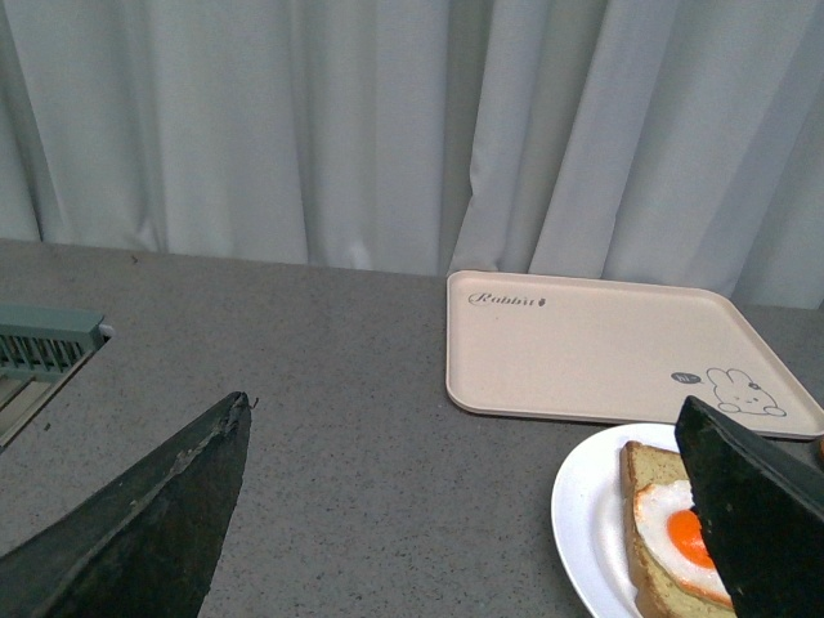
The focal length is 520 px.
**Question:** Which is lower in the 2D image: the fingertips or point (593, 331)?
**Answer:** the fingertips

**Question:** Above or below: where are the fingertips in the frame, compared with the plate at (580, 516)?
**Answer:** above

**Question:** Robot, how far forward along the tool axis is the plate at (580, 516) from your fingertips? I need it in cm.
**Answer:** 17.3 cm

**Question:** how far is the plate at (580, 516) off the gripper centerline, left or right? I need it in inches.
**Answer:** right: 4.5 in

